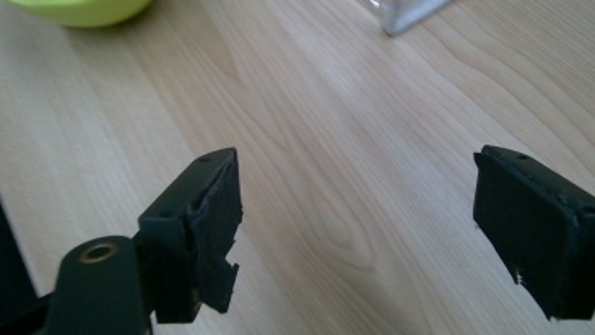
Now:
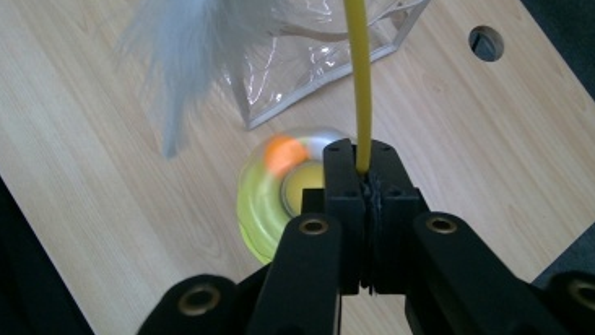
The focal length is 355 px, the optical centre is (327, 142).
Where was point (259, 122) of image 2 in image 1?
[409, 22]
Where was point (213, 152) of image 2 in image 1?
[335, 71]
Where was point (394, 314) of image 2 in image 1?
out of view
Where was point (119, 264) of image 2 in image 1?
hidden
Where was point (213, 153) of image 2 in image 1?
[335, 74]
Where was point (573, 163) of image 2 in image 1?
out of view
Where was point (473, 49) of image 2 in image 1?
out of view
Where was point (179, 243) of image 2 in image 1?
[286, 241]
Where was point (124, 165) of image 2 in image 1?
[179, 100]
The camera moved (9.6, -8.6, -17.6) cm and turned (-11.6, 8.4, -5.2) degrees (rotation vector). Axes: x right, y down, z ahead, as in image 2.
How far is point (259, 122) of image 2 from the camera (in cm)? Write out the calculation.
In image 1: (409, 22)
Lens distortion: small
With the camera's turn undone = (409, 22) rotated by (11.6, -8.4, 5.2) degrees = (375, -54)
Shift in y = -54 - 122 = -176 px
Pixels from centre = -54 - 142 = -196 px
Depth = (focal length * move down - pixels from centre * move ahead) / shift = (355 * (-8.6) - (-196) * (-17.6)) / (-176) = (-3053 - 3449.6) / (-176) = -6502.6 / (-176) = 36.9 cm
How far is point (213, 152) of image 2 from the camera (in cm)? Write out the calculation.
In image 1: (335, 71)
Lens distortion: small
With the camera's turn undone = (335, 71) rotated by (11.6, -8.4, 5.2) degrees = (292, -10)
Shift in y = -10 - 152 = -162 px
Pixels from centre = -10 - 142 = -152 px
Depth = (focal length * move down - pixels from centre * move ahead) / shift = (355 * (-8.6) - (-152) * (-17.6)) / (-162) = (-3053 - 2675.2) / (-162) = -5728.2 / (-162) = 35.4 cm
